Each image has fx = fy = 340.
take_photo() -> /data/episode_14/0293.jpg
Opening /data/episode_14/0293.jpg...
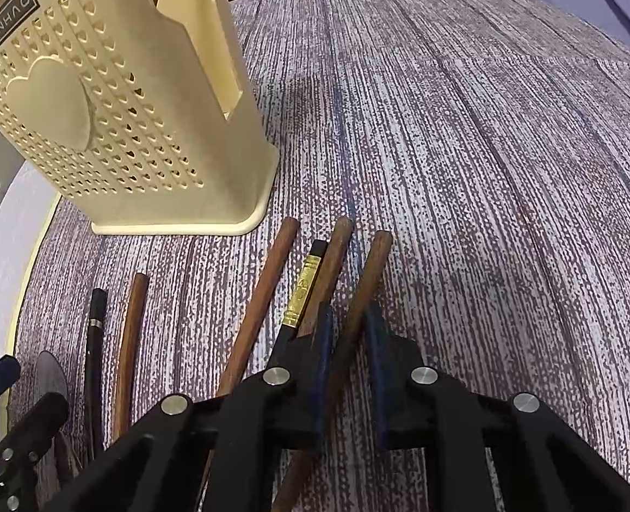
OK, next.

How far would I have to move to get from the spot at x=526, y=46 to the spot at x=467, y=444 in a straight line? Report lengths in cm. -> 31.2 cm
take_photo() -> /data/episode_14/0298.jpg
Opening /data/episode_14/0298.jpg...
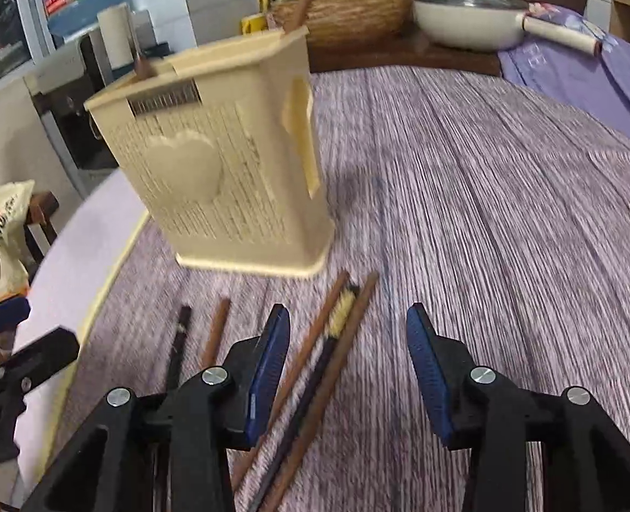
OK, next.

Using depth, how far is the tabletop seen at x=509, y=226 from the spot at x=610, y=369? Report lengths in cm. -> 13.7 cm
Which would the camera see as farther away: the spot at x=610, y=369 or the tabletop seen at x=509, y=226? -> the tabletop seen at x=509, y=226
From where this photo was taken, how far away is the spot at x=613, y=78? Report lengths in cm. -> 37.2 cm
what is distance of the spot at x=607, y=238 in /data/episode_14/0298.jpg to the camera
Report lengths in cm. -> 19.4 cm
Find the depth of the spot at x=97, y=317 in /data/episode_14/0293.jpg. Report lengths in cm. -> 15.3 cm
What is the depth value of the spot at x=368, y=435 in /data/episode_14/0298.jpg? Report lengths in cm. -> 15.7 cm
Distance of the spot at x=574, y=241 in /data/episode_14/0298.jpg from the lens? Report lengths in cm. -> 20.4 cm
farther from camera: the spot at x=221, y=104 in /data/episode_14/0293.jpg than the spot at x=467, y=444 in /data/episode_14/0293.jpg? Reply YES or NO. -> YES
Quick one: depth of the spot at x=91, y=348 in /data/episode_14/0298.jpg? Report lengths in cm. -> 22.7 cm
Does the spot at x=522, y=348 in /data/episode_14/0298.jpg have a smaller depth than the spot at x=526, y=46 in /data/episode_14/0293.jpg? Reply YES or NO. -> YES
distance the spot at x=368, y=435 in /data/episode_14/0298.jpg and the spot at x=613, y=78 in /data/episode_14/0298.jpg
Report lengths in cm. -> 71.3 cm
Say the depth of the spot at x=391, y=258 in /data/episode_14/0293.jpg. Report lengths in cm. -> 14.2 cm
